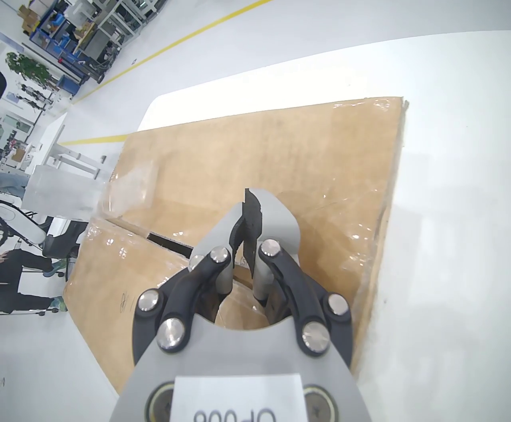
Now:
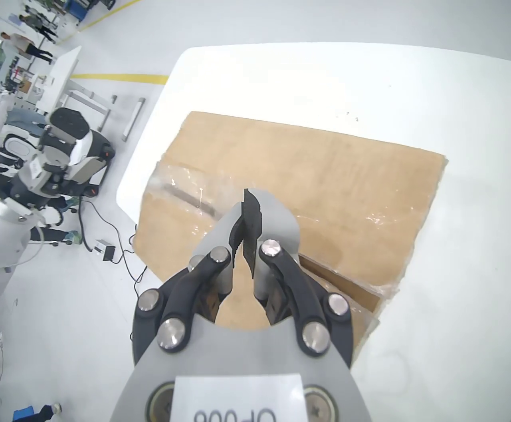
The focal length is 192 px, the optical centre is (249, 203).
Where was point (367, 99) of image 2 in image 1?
[328, 100]
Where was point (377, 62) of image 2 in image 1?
[330, 66]
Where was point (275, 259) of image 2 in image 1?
on the gripper
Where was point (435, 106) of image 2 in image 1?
[401, 89]
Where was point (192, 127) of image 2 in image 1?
[131, 148]
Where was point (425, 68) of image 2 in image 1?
[380, 58]
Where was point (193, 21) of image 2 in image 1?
[173, 83]
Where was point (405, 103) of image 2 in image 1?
[367, 94]
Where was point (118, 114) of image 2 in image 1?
[106, 172]
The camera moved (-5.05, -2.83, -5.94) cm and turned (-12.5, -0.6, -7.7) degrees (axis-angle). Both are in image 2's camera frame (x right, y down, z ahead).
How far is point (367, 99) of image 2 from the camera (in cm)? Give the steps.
In image 1: (328, 100)
Lens distortion: too large to triangulate
Depth by eye ≈ 32.0 cm
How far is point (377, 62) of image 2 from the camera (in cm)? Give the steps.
In image 1: (330, 66)
Lens distortion: too large to triangulate
Depth by eye ≈ 32.1 cm
